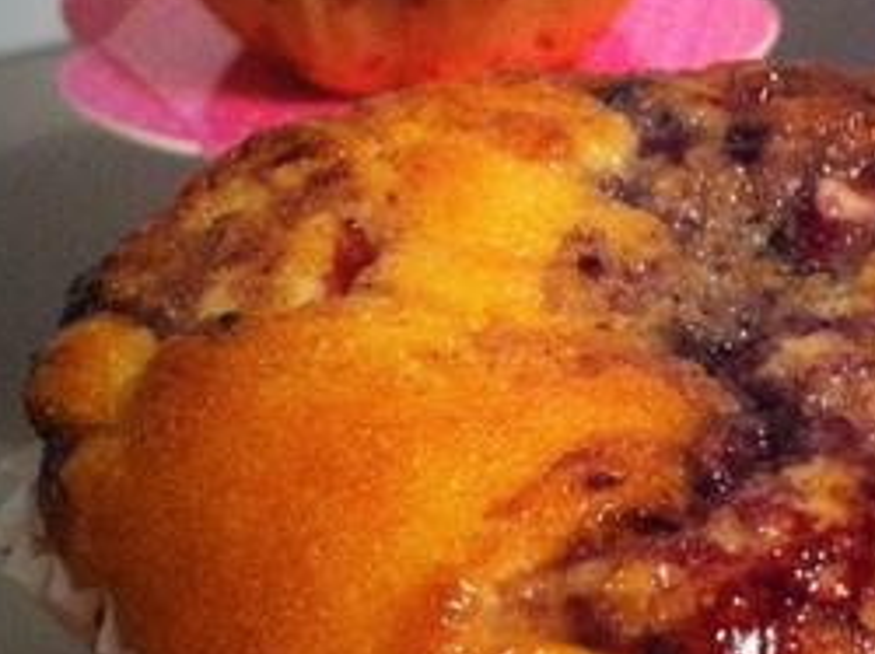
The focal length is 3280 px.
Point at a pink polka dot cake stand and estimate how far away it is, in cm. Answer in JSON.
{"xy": [246, 92], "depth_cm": 31.3}
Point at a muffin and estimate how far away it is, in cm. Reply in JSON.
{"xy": [670, 526], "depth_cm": 20.1}
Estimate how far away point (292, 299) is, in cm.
21.9
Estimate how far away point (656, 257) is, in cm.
22.3
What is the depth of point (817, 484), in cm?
20.3
